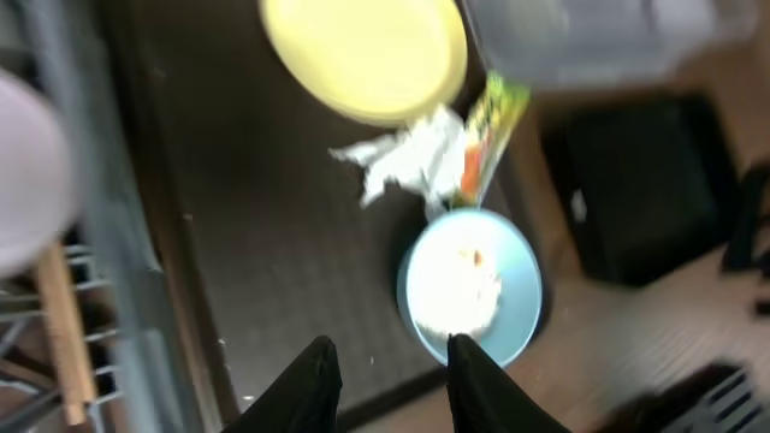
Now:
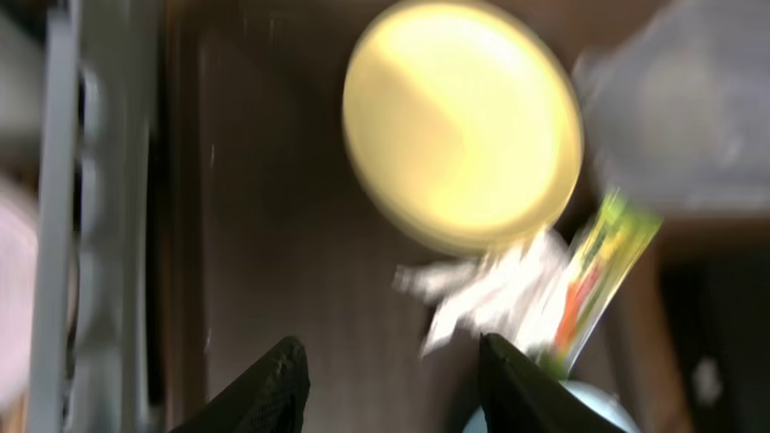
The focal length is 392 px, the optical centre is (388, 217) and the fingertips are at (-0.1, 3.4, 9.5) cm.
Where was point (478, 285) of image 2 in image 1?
[398, 151]
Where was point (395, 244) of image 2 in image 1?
[325, 132]
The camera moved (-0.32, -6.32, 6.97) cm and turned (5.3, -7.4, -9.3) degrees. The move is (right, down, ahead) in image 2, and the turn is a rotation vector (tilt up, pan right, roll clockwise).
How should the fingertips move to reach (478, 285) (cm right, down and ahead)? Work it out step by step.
Same point in image 1: (398, 151)
Lens distortion: small
Corrected for the turn = (398, 151) rotated by (-5.3, 7.4, 9.3) degrees = (456, 194)
Shift in y = 194 - 285 = -91 px
Pixels from centre = 194 - 217 = -23 px
Depth = (focal length × move down - pixels from centre × move ahead) / shift = (392 × (-6.32) - (-23) × 6.97) / (-91) = (-2477.44 - (-160.31)) / (-91) = -2317.13 / (-91) = 25.5 cm
Right of the camera = (x - centre x) × depth / focal length = (478 - 388) × 25.5 / 392 = 5.9 cm
Down from the camera = (y - centre y) × depth / focal length = (285 - 217) × 25.5 / 392 = 4.4 cm
From the fingertips = (right, down, depth) - fingertips = (5.9, 4.4, 25.5) - (-0.1, 3.4, 9.5) = (6.0, 1.0, 16.0) cm
Between the fingers? no
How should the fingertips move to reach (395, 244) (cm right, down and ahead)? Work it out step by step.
Same point in image 1: (325, 132)
Lens distortion: small
Corrected for the turn = (325, 132) rotated by (-5.3, 7.4, 9.3) degrees = (388, 165)
Shift in y = 165 - 244 = -79 px
Pixels from centre = 165 - 217 = -52 px
Depth = (focal length × move down - pixels from centre × move ahead) / shift = (392 × (-6.32) - (-52) × 6.97) / (-79) = (-2477.44 - (-362.44)) / (-79) = -2115 / (-79) = 26.8 cm
Right of the camera = (x - centre x) × depth / focal length = (395 - 388) × 26.8 / 392 = 0.5 cm
Down from the camera = (y - centre y) × depth / focal length = (244 - 217) × 26.8 / 392 = 1.8 cm
From the fingertips = (right, down, depth) - fingertips = (0.5, 1.8, 26.8) - (-0.1, 3.4, 9.5) = (0.6, -1.6, 17.3) cm
Between the fingers? no
